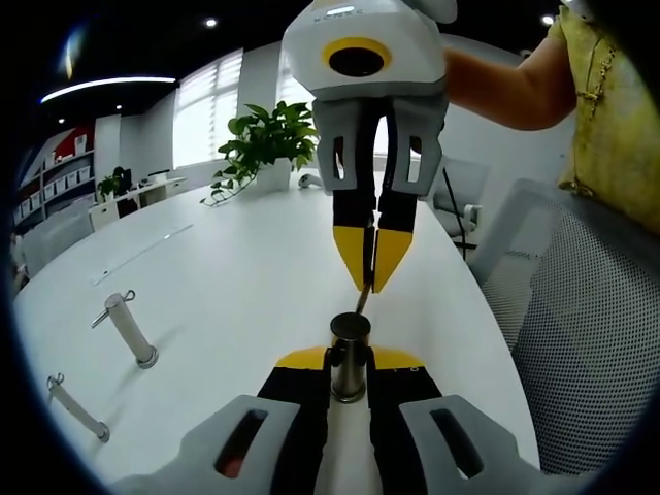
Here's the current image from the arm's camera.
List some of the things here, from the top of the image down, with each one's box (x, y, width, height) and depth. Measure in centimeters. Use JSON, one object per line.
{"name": "white window blind", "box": [173, 51, 69, 117], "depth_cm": 224.3}
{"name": "green potted plant", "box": [210, 101, 108, 103], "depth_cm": 63.4}

